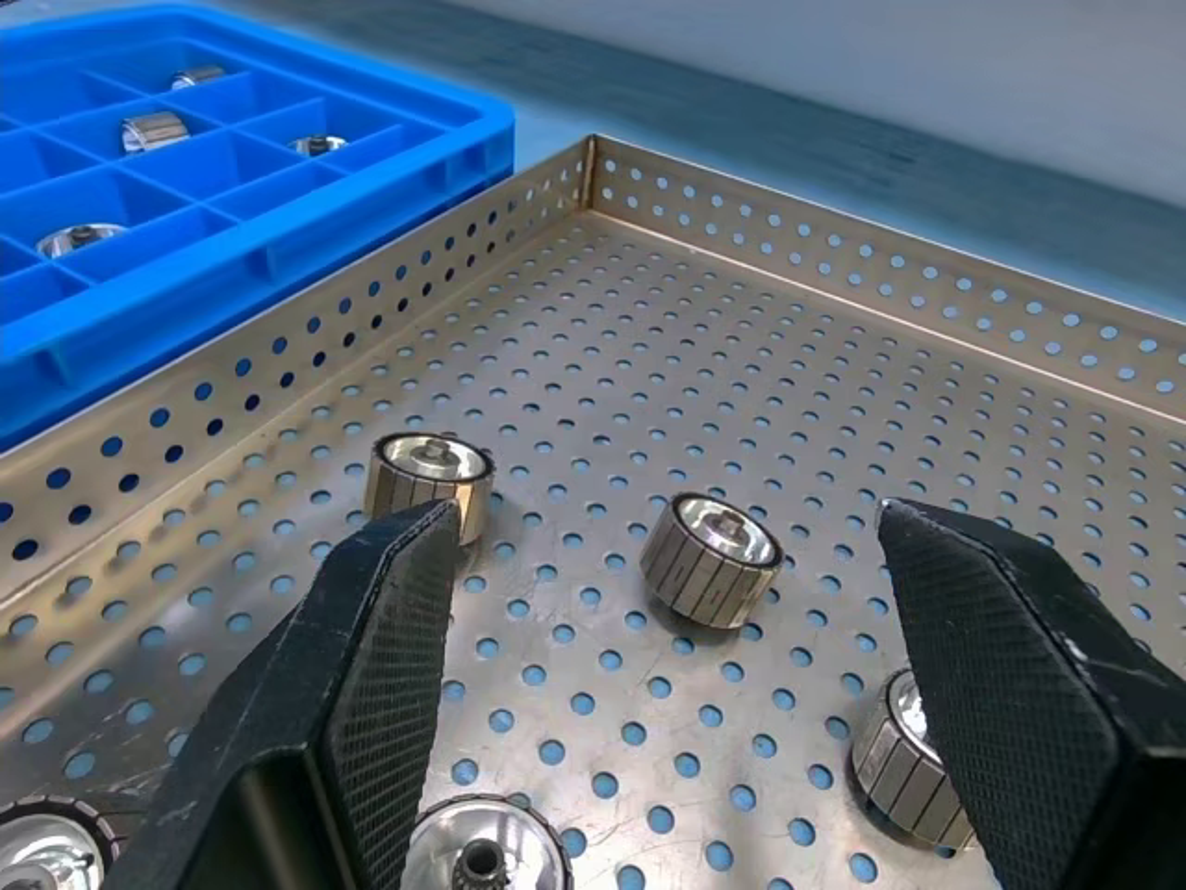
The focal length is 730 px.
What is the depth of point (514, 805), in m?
0.150
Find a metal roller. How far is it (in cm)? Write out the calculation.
Pixel: (710, 560)
Opposite edges: (652, 532), (765, 589)
Span in the image = √((765 - 652)² + (589 - 532)²) = 127 px
Physical span ≈ 3.4 cm
Depth = focal length · physical span / span in the image = 730 · 3.4 / 127 = 19.5 cm
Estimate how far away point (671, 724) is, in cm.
18.5
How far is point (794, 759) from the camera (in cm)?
18.1
